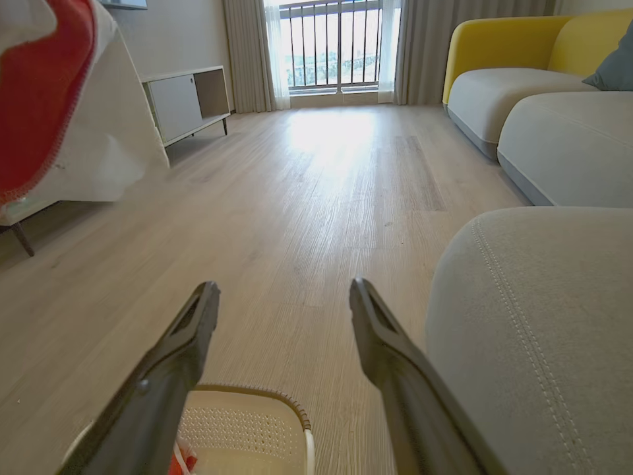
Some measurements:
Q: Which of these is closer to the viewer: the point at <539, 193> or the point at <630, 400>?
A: Going with the point at <630, 400>.
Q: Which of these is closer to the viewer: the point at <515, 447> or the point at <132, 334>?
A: Going with the point at <515, 447>.
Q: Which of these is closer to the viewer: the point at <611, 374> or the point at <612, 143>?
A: Going with the point at <611, 374>.
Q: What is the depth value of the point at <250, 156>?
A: Looks like 196.9cm.
